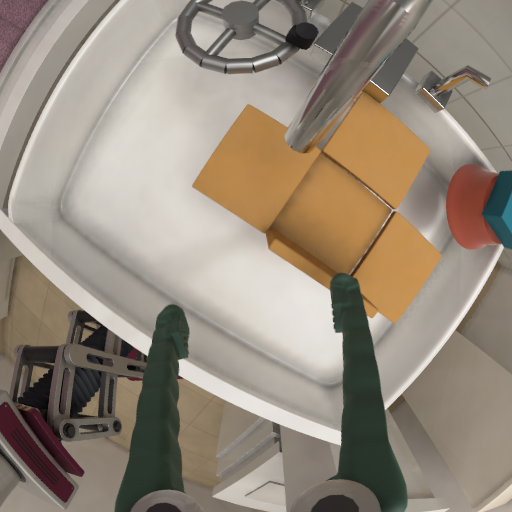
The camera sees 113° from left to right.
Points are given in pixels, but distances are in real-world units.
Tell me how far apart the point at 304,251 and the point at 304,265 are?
0.209 feet

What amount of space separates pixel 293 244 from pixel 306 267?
0.186 feet

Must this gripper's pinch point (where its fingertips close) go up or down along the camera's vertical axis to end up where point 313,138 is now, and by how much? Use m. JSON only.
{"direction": "up", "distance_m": 0.102}

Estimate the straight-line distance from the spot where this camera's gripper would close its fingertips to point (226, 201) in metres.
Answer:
0.14

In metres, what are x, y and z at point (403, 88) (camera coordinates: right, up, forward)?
(0.186, 0.212, 0.245)

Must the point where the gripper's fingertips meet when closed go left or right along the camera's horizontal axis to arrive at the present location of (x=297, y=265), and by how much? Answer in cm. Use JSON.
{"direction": "right", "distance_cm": 3.0}

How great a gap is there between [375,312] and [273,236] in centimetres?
10.8

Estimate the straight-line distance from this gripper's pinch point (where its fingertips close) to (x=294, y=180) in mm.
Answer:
151

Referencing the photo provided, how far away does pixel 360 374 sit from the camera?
7.3cm

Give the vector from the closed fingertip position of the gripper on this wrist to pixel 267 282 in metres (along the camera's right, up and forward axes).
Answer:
(0.017, -0.009, 0.242)

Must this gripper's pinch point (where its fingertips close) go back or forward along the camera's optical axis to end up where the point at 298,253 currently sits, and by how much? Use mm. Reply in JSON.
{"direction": "forward", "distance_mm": 24}

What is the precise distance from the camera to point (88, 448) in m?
1.30

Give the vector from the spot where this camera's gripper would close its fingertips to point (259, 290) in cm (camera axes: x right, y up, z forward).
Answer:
(0.5, -2.2, 24.5)

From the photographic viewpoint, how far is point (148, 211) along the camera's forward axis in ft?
1.28

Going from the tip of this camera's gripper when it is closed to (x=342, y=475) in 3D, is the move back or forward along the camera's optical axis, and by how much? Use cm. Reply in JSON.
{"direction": "back", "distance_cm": 12.9}

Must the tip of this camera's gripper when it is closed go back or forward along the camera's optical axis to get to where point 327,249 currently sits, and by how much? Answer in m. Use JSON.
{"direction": "forward", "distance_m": 0.118}

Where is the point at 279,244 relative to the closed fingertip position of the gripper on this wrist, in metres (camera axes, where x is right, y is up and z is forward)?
(0.016, 0.042, 0.021)

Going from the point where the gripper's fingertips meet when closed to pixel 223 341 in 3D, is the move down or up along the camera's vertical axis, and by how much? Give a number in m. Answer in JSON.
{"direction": "down", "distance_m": 0.104}

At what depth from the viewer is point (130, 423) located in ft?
4.68

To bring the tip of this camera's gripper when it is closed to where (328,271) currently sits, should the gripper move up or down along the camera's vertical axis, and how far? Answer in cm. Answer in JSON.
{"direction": "up", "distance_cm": 2.0}
